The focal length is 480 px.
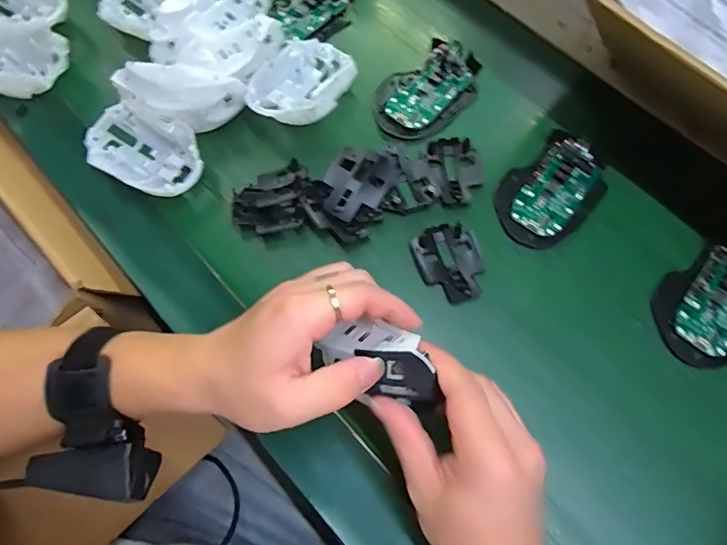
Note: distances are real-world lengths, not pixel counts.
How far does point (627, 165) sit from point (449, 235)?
17.91 inches

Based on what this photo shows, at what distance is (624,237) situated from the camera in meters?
0.404

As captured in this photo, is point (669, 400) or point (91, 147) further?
point (91, 147)

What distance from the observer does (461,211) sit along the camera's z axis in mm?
410

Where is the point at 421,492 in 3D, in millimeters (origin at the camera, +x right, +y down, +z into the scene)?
(33, 125, 272)

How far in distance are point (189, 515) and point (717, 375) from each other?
483 mm

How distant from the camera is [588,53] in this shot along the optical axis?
0.485 m

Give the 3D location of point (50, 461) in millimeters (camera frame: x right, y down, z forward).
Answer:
(-188, 114, 288)

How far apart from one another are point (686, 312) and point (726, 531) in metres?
0.152

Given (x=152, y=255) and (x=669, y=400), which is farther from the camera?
(x=152, y=255)

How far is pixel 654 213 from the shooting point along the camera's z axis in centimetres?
41.2

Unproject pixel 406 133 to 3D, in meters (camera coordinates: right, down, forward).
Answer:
(0.039, -0.128, 0.442)

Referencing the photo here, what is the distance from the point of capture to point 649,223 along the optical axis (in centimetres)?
40.9

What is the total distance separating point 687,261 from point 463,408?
26.2 centimetres

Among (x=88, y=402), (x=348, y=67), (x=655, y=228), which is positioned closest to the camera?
(x=88, y=402)

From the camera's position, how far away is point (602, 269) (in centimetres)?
39.4

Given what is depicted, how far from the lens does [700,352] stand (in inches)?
14.35

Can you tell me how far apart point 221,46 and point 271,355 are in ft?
0.965

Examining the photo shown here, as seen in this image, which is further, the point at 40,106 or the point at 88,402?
the point at 40,106

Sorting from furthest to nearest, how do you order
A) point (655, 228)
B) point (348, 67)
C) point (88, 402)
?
point (348, 67)
point (655, 228)
point (88, 402)

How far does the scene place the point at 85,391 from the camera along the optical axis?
273 millimetres

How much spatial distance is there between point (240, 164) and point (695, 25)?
39.7 centimetres

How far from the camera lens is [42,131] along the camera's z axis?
1.471 ft
